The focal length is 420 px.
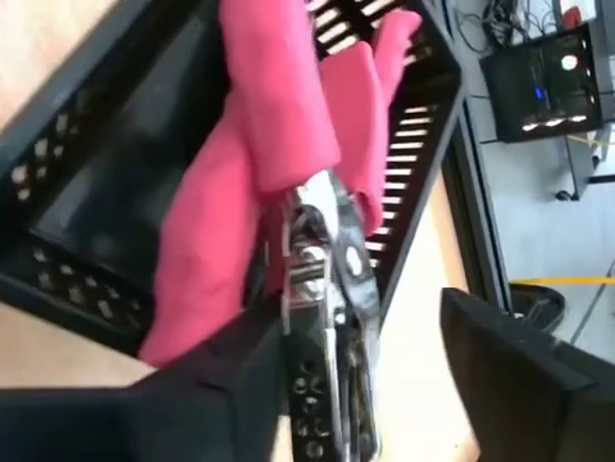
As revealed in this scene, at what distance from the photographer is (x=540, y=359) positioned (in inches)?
2.56

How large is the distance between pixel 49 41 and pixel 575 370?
157 millimetres

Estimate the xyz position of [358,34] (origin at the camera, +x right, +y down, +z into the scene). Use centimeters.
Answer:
(2.0, -7.8, 16.4)

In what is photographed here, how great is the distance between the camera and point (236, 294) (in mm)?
91

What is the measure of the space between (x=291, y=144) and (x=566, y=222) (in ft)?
8.849

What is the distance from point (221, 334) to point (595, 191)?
3.227 metres

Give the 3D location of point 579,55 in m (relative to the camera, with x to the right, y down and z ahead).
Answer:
(1.089, -0.700, 1.598)

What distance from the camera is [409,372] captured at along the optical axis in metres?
0.253

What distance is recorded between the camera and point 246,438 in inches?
2.65

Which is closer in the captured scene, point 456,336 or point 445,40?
point 456,336

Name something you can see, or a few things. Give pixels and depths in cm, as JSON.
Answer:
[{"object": "red pliers", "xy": [286, 167], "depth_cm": 9.2}]

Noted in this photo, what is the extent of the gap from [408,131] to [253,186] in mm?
103

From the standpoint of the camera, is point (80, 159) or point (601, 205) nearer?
point (80, 159)

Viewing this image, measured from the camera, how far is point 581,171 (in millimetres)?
2302

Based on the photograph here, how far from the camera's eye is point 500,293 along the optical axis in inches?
11.32

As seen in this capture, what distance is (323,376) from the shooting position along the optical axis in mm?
88

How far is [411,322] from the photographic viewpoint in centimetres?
25.4
